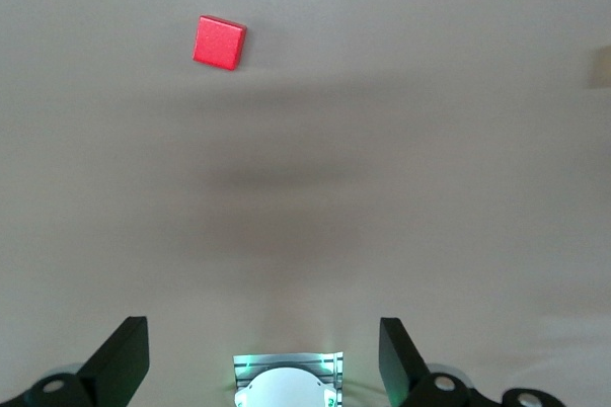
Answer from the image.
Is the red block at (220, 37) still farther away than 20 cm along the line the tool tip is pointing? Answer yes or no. yes
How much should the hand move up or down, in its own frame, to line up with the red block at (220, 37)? 19.5 cm up
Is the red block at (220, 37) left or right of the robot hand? left
